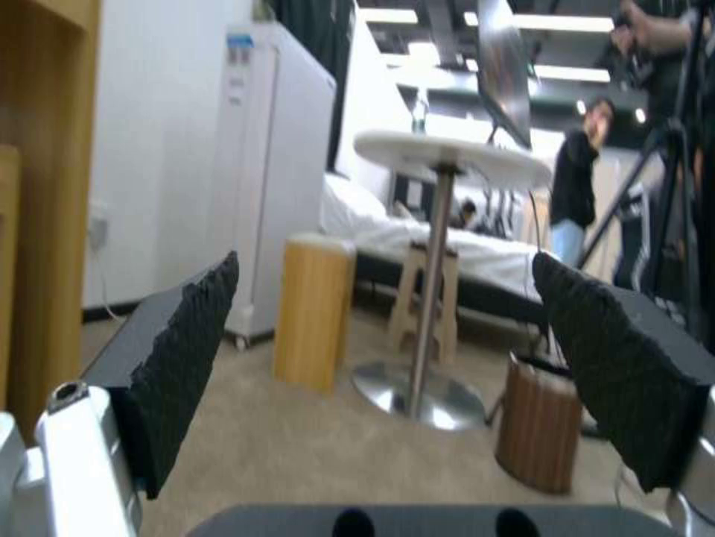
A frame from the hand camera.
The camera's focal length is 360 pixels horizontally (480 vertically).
* **range to the surface at (62, 85):** 0.7 metres.
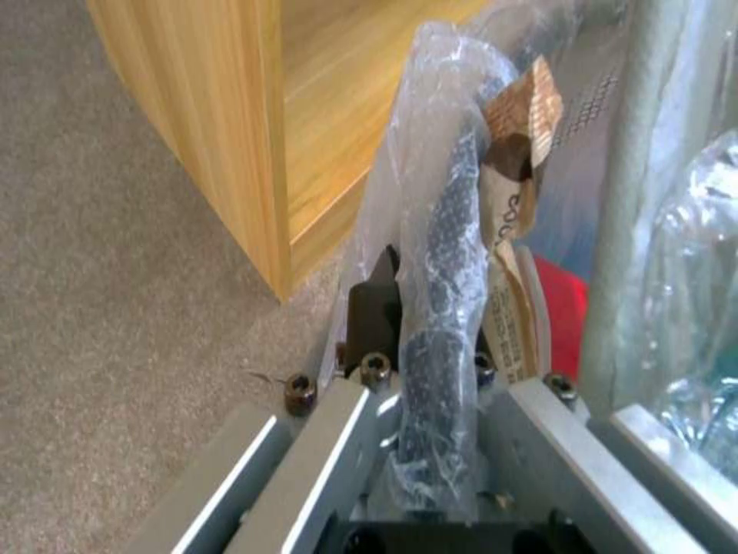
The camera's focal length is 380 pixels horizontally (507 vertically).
* **range to the surface at (251, 51):** 0.2 metres.
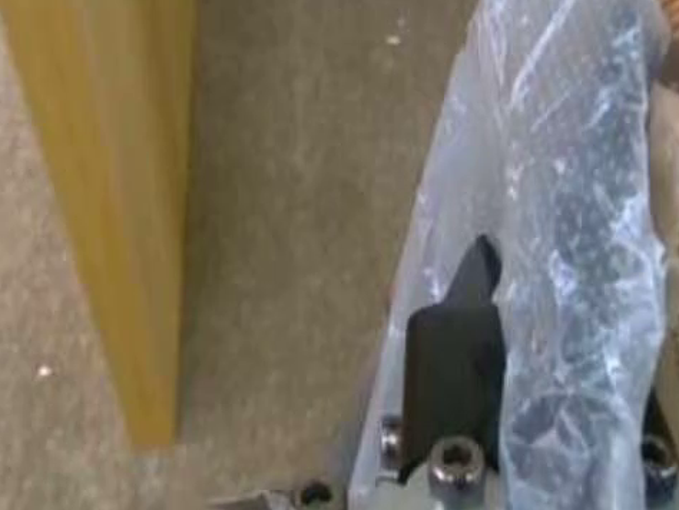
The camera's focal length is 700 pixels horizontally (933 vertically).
* **range to the surface at (164, 218):** 0.4 metres.
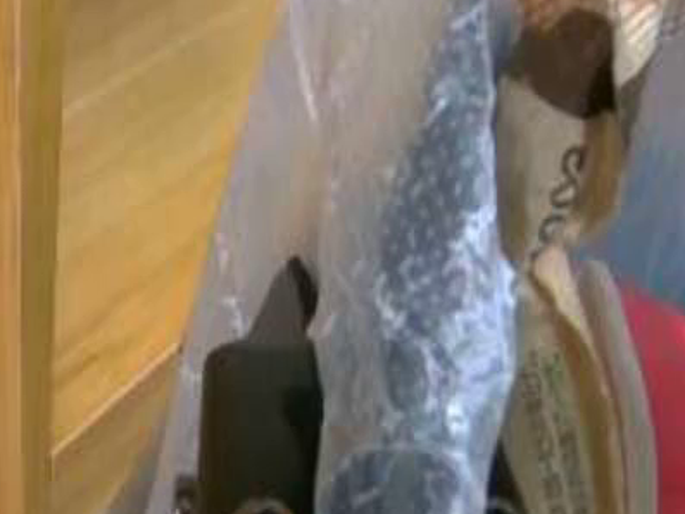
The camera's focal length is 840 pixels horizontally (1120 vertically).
* **range to the surface at (150, 131):** 0.4 metres.
